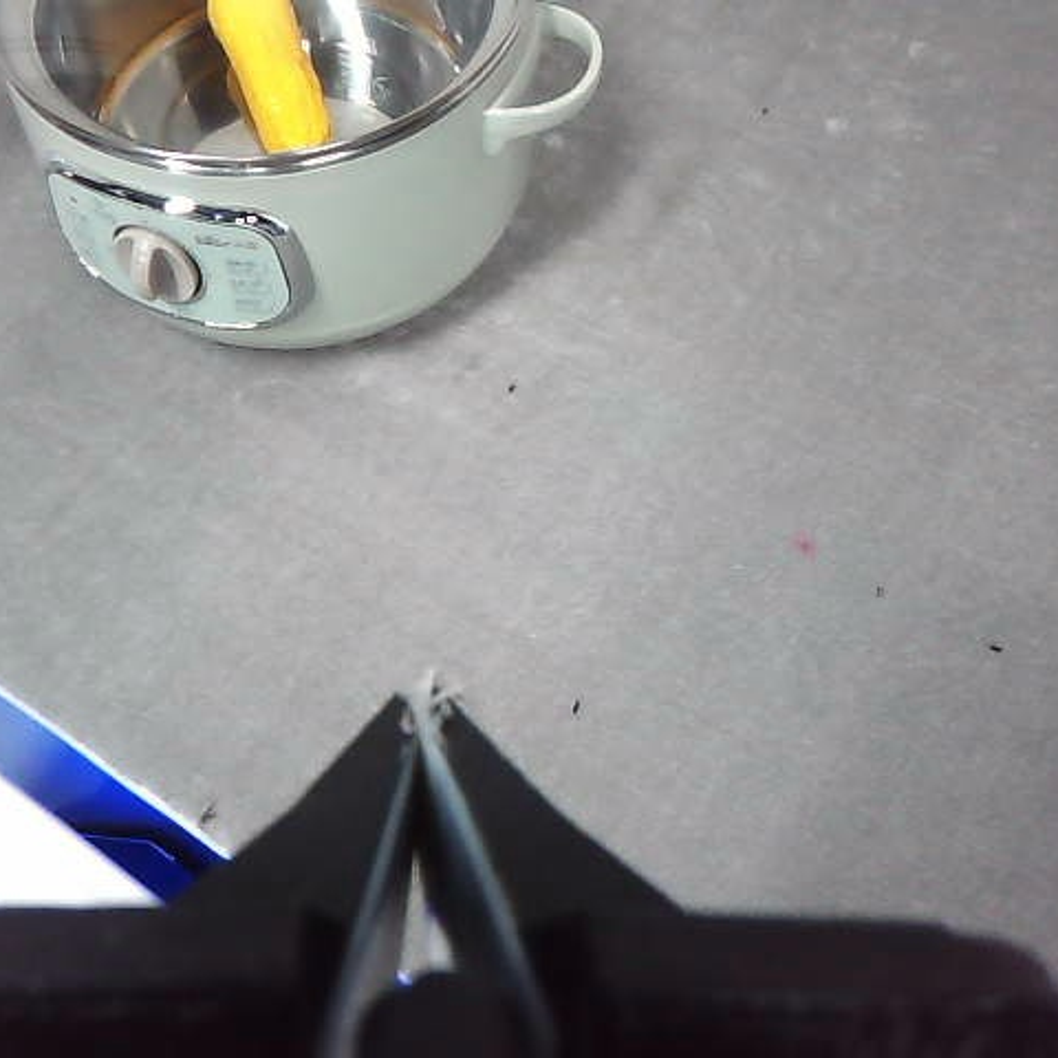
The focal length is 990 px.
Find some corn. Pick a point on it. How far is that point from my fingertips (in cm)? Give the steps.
Where the fingertips would meet: at (437, 764), depth: about 12.3 cm
Corn: at (270, 73), depth: about 47.0 cm
Ahead = object depth - fingertip depth = 47.0 - 12.3 = 34.7 cm
Right of the fingertips: about -7.6 cm
Down from the fingertips: about -24.3 cm
Distance = sqrt(ahead^2 + right^2 + down^2) = sqrt(34.7^2 + (-7.6)^2 + (-24.3)^2) = 43.0 cm
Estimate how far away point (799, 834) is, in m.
0.407
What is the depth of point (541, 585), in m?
0.454
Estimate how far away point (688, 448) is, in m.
0.483
